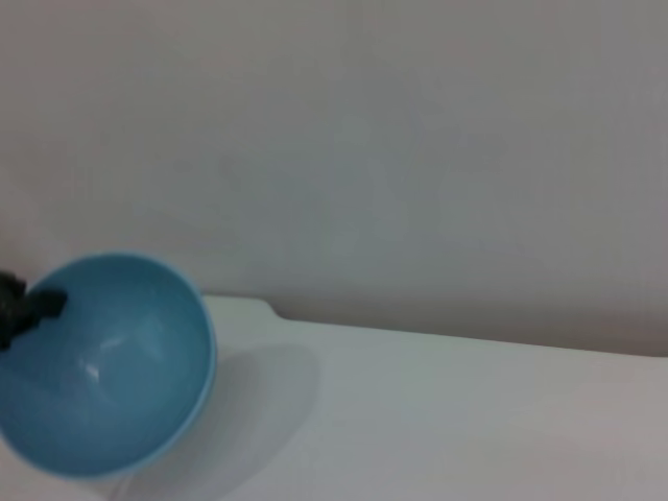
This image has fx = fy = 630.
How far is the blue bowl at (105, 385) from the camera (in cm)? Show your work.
Real size ≈ 13.4 cm
Edges: (108, 255), (108, 474)
Apparent size = 474 - 255 = 219 px
Distance = focal length × real size / apparent size = 630 × 13.4 / 219 = 38.5 cm
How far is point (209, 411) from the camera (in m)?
0.495
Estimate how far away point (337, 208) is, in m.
0.484
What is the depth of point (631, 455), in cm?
33.5
